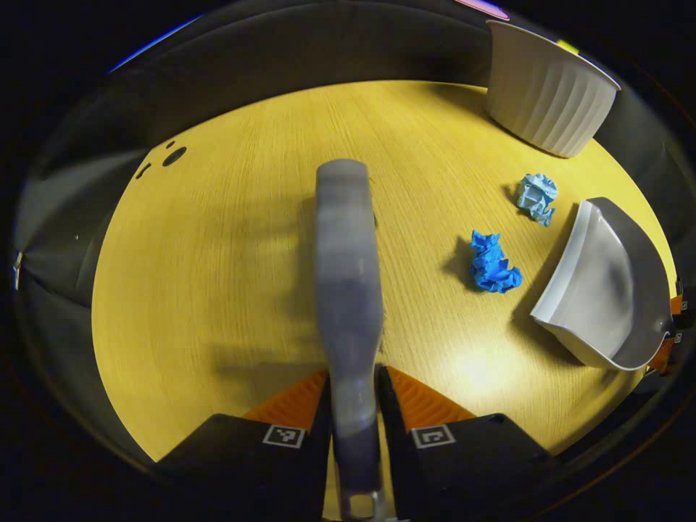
At what distance from the camera does the point at (x=465, y=260) appear? Tell me briefly. Somewhere near 159 mm.
How far from the point at (x=465, y=260) is the point at (x=405, y=218)? Tell me briefly. About 60 mm.
does the blurred broom located at (x=344, y=276) sit further than 200 mm away from the lens no
camera to the point at (x=198, y=405) distance pls
Tell me briefly. I'd say 128 mm.
Less than 100 mm between the lens and the point at (x=405, y=218)? no
